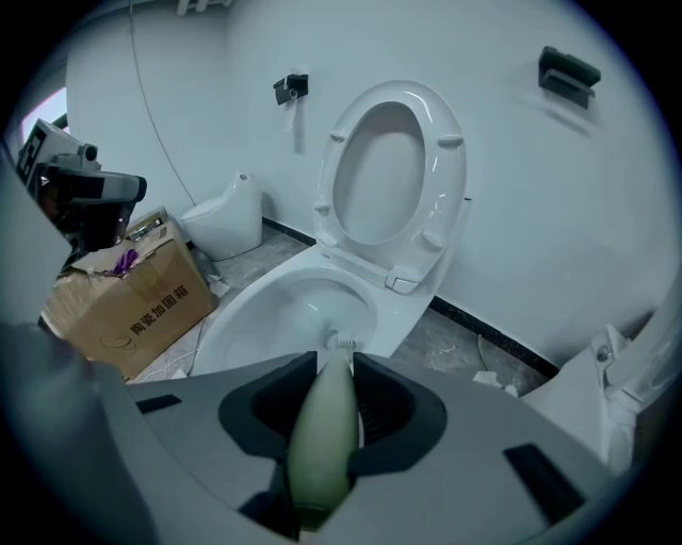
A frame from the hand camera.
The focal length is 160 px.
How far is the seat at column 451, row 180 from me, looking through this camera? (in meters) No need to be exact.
approx. 0.22 m
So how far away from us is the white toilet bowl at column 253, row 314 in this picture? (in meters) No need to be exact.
approx. 0.36 m
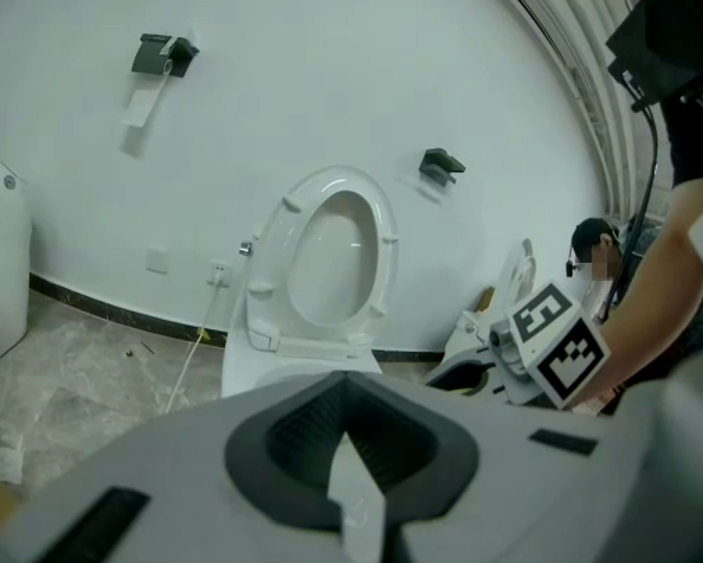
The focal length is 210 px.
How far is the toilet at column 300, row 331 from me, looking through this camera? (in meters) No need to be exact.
approx. 0.47 m
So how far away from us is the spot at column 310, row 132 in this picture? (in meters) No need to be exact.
approx. 0.63 m
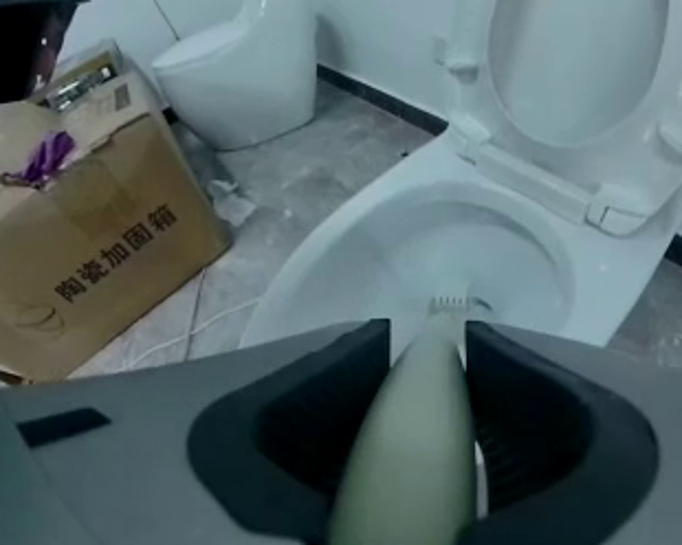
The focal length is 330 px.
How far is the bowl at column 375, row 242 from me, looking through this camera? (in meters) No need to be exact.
approx. 0.49 m
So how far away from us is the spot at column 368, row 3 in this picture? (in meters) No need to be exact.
approx. 0.93 m
